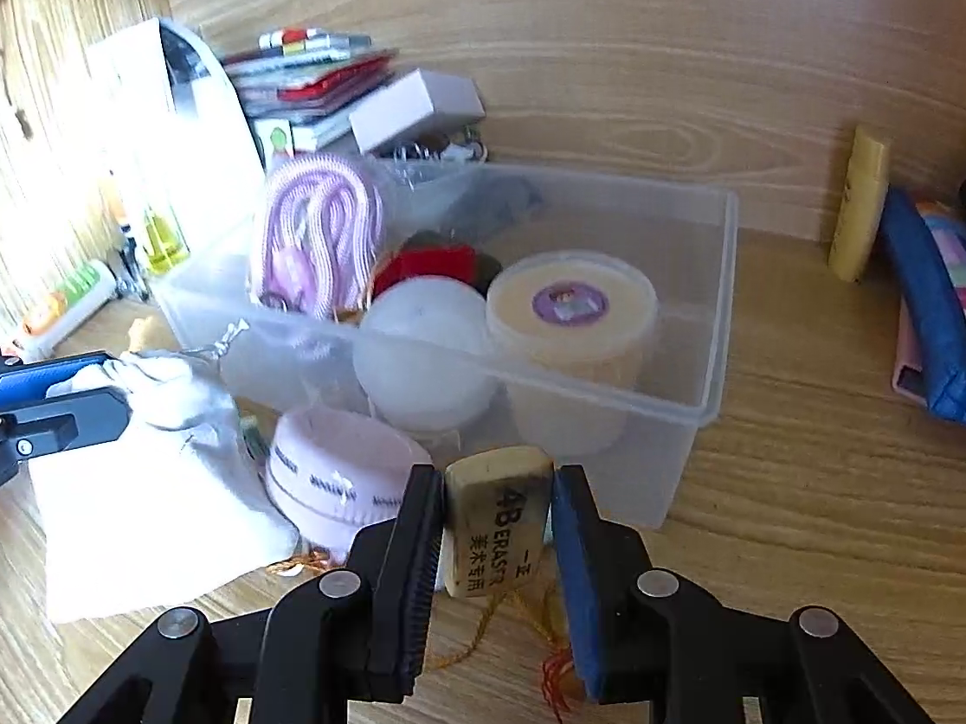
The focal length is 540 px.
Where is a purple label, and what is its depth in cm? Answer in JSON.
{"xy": [569, 302], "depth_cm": 20.5}
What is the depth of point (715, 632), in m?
0.067
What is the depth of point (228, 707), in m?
0.063
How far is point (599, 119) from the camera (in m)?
0.363
